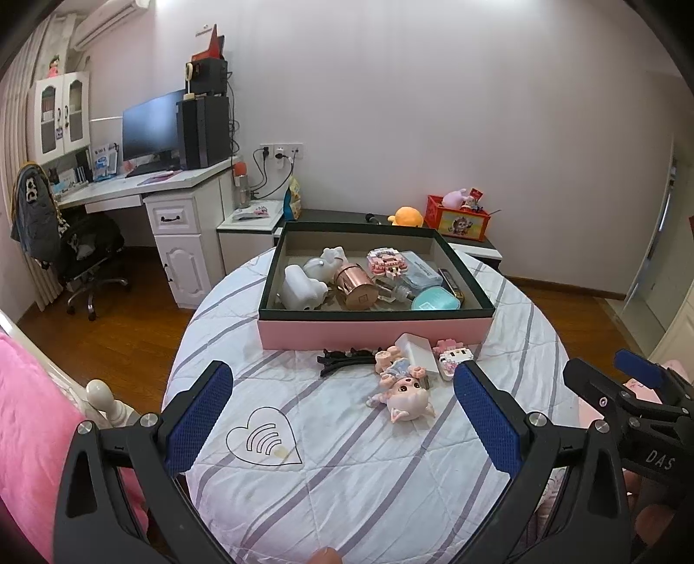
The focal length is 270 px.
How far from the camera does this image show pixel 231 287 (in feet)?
1.259

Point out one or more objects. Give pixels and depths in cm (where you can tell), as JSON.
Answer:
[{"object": "office chair", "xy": [87, 256]}, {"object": "pig-faced doll", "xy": [401, 390], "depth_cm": 23.0}, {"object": "white desk", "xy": [173, 191], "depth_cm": 95.0}, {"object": "white charger plug", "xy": [418, 354], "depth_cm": 27.4}, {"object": "black hair clip", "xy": [342, 361], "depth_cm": 28.3}]

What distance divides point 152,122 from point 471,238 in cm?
198.4

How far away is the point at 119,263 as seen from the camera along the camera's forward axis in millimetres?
1489

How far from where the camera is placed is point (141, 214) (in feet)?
5.167

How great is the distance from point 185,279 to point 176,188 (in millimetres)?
491

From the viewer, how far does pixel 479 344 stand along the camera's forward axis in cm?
31.8

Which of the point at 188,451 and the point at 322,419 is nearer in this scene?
the point at 188,451

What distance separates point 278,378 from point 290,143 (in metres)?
1.387

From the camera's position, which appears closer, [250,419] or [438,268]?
[250,419]

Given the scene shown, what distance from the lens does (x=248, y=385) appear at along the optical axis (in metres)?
0.252

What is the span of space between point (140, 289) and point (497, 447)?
6.434 feet

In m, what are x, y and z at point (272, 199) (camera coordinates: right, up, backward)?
(-0.404, 0.509, -1.485)

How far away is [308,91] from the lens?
44.84 inches

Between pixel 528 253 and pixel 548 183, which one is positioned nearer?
pixel 548 183

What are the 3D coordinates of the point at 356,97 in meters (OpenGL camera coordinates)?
(0.082, 0.990, -1.153)

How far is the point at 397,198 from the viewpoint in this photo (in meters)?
1.472

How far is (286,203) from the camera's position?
1.321 metres
